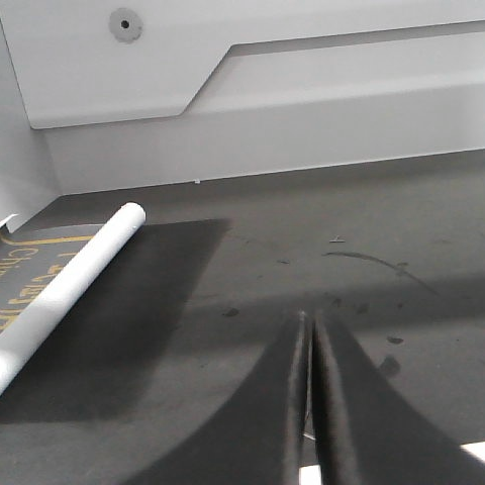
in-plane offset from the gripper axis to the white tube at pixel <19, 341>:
Left 237 millimeters, then down 177 millimeters
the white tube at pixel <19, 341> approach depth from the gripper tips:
256 millimeters
